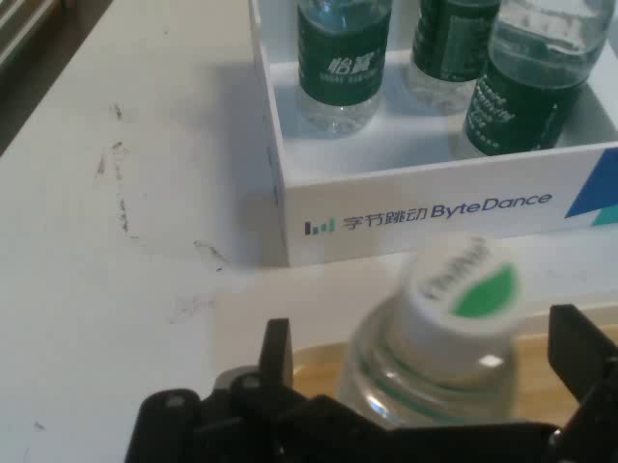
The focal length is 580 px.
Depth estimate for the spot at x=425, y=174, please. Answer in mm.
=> approx. 313 millimeters
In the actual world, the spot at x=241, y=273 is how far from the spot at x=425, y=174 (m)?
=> approx. 0.129 meters
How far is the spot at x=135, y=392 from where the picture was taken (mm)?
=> approx. 319 millimeters
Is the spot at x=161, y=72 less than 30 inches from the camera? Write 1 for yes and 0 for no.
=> 1
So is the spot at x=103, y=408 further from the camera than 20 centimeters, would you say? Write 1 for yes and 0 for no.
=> 1
